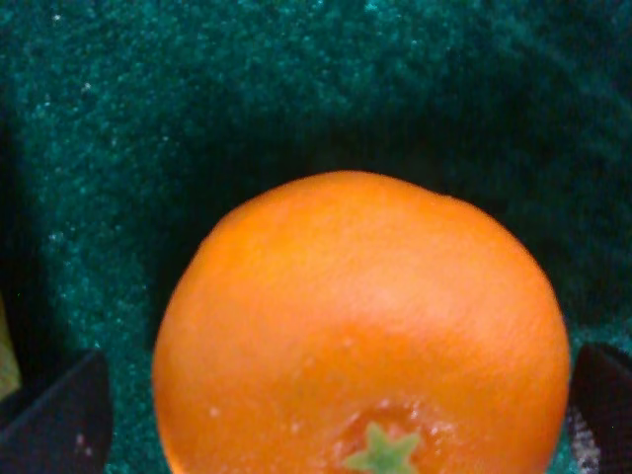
Operator: Tell me the distance from the viewpoint to the spot at pixel (517, 213). In millimetres, please. Roughly is fine. Leave out the unit.
Robot: 135
Operator: Where along the depth axis is the spot at pixel (582, 87), counting from the camera (millimetres)? Roughly is fine. Leave out the unit.
Robot: 128
Operator: Tell me how far into the scene the spot at pixel (373, 241) sits, measured from the camera. In millimetres, please. Roughly is fine. Leave out the unit.
Robot: 93
Operator: Need depth of the spot at pixel (85, 34) from the camera. In millimetres, please. Roughly is fine. Leave out the unit.
Robot: 118
Operator: How far would I have to move to get from the spot at pixel (477, 454) to the spot at pixel (582, 87) in a straight line (millimetres)? Roughly is fine. Leave out the unit.
Robot: 81
Operator: What distance is there between the spot at pixel (517, 213) and the spot at pixel (373, 241) (millimetres)? Roughly is fine. Leave out the unit.
Robot: 56
Operator: Which has the lower depth value, the spot at pixel (568, 314) or the spot at pixel (325, 441)?
Robot: spot at pixel (325, 441)
Operator: What's the distance to the spot at pixel (477, 454) from the camera position (millimetres)? Roughly is fine. Leave out the unit.
Robot: 89
